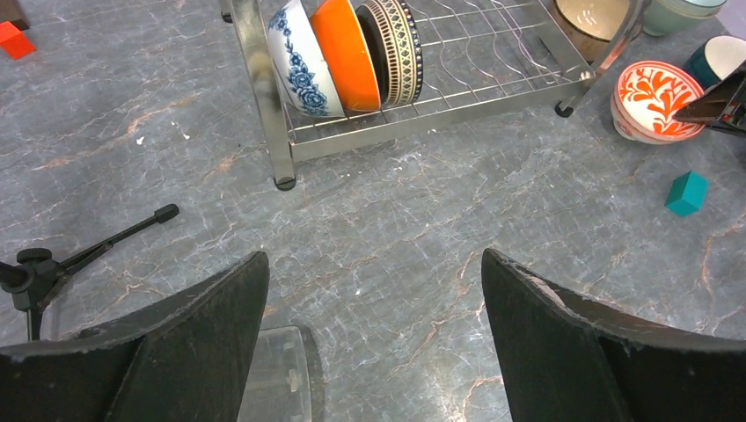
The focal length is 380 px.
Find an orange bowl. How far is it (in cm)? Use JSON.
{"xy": [335, 25], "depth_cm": 32.8}
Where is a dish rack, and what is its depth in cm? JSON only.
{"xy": [506, 65], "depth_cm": 53.0}
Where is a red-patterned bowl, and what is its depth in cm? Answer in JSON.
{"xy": [656, 88], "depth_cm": 48.8}
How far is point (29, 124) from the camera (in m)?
0.401
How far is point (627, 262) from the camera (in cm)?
42.9
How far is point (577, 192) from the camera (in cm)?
46.0
